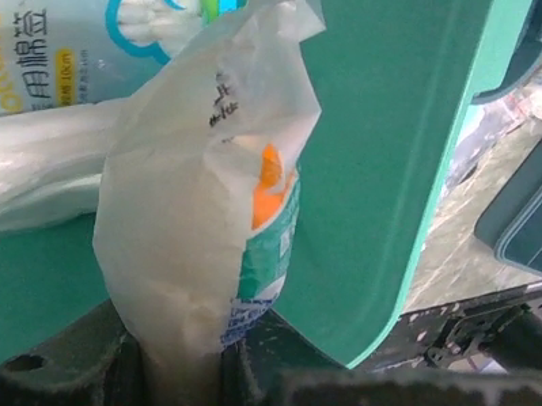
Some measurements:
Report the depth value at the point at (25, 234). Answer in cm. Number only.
19.2
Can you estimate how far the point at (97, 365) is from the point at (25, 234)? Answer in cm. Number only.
14.1
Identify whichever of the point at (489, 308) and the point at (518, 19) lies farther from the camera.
point at (489, 308)
